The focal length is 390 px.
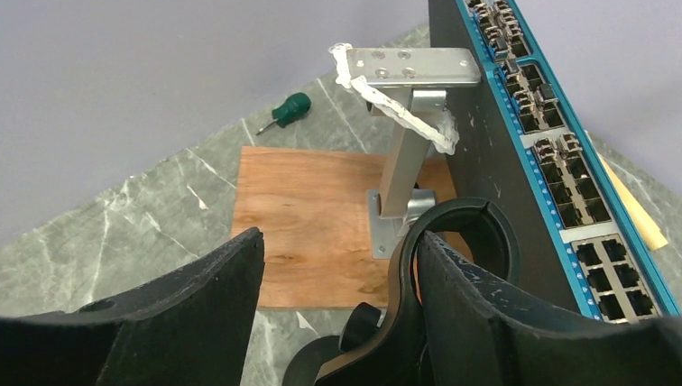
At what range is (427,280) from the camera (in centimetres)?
12.4

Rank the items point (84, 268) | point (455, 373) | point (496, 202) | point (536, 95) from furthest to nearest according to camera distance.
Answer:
point (84, 268) > point (496, 202) > point (536, 95) > point (455, 373)

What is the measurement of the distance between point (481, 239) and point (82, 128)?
43.7 cm

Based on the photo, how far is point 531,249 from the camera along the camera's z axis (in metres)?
0.25

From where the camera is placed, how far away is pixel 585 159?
22.6cm

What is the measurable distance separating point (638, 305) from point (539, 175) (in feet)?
0.28

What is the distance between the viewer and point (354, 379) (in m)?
0.13

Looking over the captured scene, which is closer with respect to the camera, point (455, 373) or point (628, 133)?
point (455, 373)

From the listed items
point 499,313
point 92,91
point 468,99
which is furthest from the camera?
point 92,91

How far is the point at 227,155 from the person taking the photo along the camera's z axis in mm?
547

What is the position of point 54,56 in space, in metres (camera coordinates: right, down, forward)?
(-0.257, -0.123, 0.357)

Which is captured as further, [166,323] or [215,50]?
[215,50]

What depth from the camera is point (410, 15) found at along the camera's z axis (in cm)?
73.2

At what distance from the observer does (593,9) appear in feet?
2.00

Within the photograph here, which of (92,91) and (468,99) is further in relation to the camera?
(92,91)

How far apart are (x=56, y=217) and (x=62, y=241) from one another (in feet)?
0.11

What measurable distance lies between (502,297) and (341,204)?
43.4 cm

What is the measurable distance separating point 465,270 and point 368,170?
0.45 m

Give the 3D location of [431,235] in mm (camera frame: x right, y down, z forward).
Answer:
(31, 15, 133)

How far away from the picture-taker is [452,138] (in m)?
0.33

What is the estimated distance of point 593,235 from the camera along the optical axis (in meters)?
0.21

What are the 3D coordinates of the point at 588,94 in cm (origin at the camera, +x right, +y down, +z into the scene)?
(45.3, -18.1, 68.7)

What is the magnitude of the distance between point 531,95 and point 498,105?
2.2 cm
